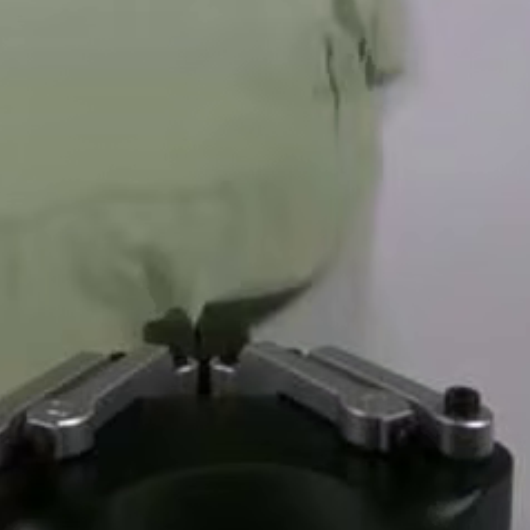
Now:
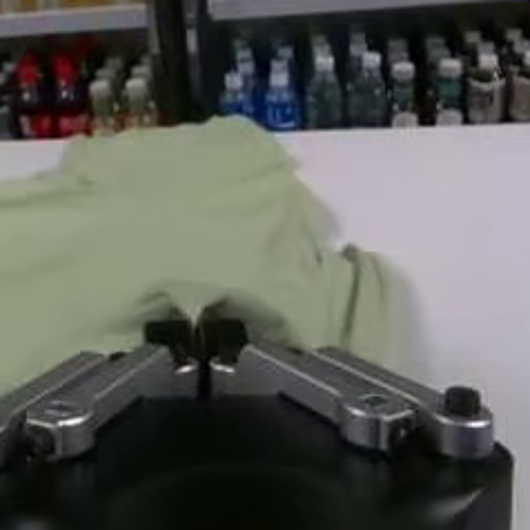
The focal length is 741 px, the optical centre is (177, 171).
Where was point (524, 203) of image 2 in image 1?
out of view
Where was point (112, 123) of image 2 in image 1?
out of view
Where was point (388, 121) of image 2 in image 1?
out of view
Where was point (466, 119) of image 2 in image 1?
out of view
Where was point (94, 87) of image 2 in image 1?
out of view
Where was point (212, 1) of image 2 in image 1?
out of view
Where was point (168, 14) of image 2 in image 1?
out of view
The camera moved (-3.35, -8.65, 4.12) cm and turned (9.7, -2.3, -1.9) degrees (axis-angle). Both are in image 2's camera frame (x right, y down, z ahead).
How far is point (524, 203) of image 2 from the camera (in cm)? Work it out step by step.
Same point in image 1: out of view, so can't triangulate
Depth ~ 48.3 cm
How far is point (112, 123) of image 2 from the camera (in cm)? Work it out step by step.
Same point in image 1: out of view, so can't triangulate
Depth ~ 141.1 cm
